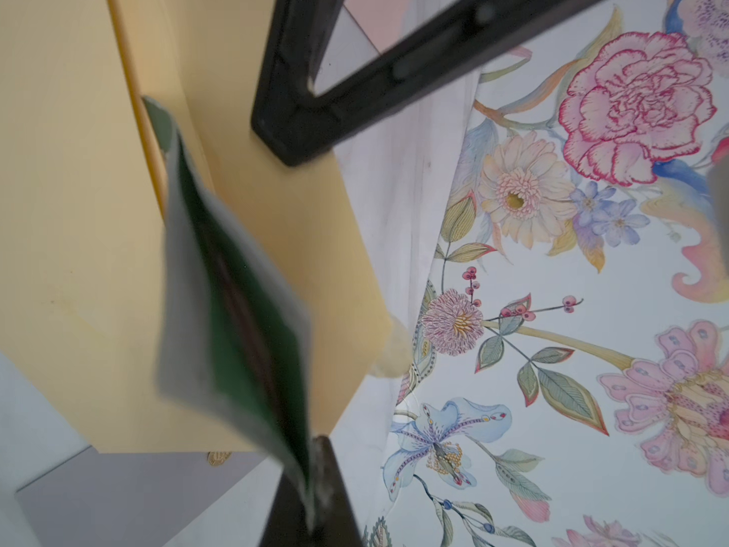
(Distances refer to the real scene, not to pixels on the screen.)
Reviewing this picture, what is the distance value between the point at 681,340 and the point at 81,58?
528 mm

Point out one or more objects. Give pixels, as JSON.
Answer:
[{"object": "folded letter paper", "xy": [235, 312]}]

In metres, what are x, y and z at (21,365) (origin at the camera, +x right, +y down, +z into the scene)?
(-0.160, 0.040, 0.133)

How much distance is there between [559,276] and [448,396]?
21.6 centimetres

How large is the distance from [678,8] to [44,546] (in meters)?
0.691

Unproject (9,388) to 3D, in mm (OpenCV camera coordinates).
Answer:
(-169, 52, 136)

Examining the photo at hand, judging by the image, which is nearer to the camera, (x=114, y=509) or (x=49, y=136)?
(x=49, y=136)

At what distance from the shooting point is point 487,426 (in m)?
0.504

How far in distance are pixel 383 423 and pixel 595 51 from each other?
520mm

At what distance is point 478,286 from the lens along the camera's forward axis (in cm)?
50.9

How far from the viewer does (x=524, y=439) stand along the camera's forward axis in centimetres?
47.8

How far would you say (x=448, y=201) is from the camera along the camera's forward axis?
529 millimetres

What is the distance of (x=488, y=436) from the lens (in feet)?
1.648

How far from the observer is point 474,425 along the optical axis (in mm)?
512

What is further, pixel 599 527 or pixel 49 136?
pixel 599 527

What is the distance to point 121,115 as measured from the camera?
9.0 cm

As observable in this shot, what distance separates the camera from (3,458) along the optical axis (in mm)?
140

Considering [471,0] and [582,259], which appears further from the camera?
[582,259]
